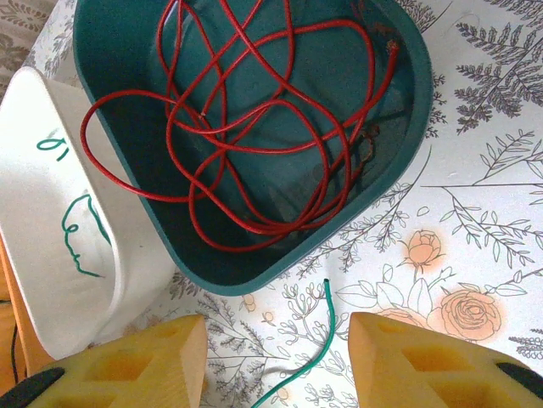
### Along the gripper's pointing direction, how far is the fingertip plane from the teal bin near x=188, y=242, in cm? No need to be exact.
Approx. 10 centimetres.

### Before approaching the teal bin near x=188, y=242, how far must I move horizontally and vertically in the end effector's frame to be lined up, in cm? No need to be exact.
To center the teal bin near x=188, y=242 on the tool axis, the gripper moves 5 centimetres left and 3 centimetres down.

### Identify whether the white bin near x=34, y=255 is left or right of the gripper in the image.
I'd say left.

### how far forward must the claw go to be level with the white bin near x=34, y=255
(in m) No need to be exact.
Estimated 0.21 metres.

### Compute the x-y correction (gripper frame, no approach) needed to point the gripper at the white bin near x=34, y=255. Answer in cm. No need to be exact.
It's 24 centimetres left and 12 centimetres down in the gripper's frame.

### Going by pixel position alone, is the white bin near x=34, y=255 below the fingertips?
No.

